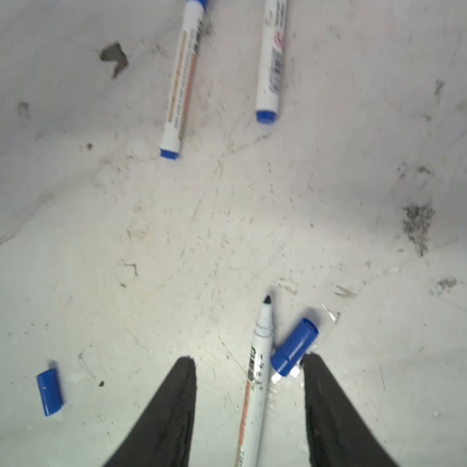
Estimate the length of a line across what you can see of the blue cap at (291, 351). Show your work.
Physical span ≈ 3.7 cm
Edge pixels: (275, 371), (313, 324)
Span in the image = √((313 - 275)² + (371 - 324)²) = 60 px
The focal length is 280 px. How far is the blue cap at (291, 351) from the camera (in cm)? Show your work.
Depth = focal length · physical span / span in the image = 280 · 3.7 / 60 = 17.3 cm
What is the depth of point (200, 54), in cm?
20.7
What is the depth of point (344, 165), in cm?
17.1
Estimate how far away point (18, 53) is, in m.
0.280
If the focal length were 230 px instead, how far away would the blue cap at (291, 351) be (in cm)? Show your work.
Depth = focal length · physical span / span in the image = 230 · 3.7 / 60 = 14.2 cm
